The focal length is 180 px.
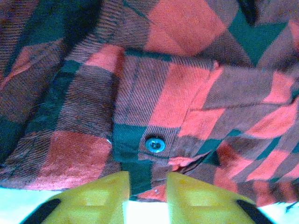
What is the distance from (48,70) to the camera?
85 mm

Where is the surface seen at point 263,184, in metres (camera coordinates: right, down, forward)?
(0.144, 0.087, 0.223)

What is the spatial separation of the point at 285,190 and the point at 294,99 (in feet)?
0.59

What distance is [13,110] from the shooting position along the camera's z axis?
0.277 ft

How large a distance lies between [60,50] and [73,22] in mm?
13

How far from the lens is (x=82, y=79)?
0.298 feet

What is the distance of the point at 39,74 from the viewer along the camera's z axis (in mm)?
84

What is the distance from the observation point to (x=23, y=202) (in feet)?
0.37

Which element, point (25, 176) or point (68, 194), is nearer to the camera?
point (68, 194)

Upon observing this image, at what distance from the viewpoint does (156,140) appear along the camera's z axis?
0.10 meters

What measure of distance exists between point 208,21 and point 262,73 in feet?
0.15

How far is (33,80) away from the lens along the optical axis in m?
0.08

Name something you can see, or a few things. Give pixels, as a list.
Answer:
- blue button (155, 145)

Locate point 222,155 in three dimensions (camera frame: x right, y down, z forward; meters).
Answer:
(0.070, 0.039, 0.168)

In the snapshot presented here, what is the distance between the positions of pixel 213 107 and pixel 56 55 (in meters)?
0.09

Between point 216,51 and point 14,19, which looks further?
point 216,51

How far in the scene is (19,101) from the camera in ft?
0.28
